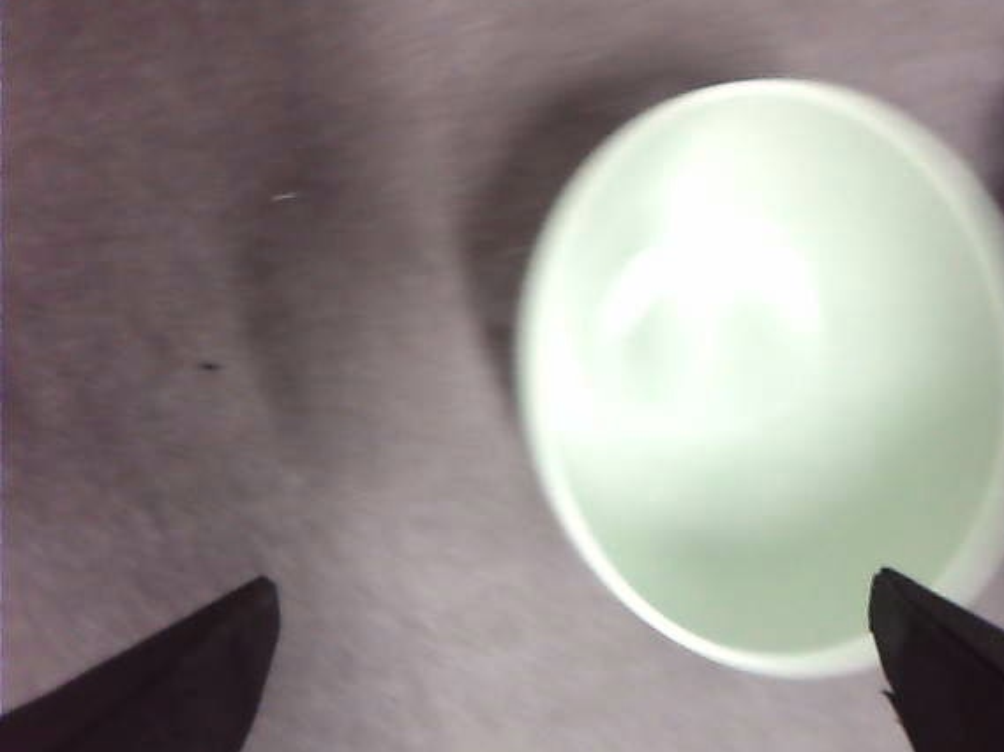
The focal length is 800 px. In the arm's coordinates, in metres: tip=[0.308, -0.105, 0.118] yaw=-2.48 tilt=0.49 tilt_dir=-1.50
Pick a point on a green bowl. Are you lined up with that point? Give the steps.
Green bowl: at (777, 368)
Going straight down, the gripper lands at: (477, 529)
Gap right in the picture: about 0.089 m
Gap up in the picture: about 0.045 m
Picture right, in the arm's axes = (cos(yaw), sin(yaw)) = (cos(-2.48), sin(-2.48)) = (-0.789, -0.614)
Picture up, in the arm's axes = (-sin(yaw), cos(yaw)) = (0.614, -0.789)
Move = gap right * picture right + gap up * picture up = 0.089 * (-0.789, -0.614) + 0.045 * (0.614, -0.789) = (-0.043, -0.090) m
New position = tip + move = (0.308, -0.105) + (-0.043, -0.090) = (0.265, -0.195) m
Length of the move = sqrt((-0.043)^2 + (-0.090)^2) = 0.100 m
Lined up (within 0.02 m)? 0.100 >= 0.02, so no
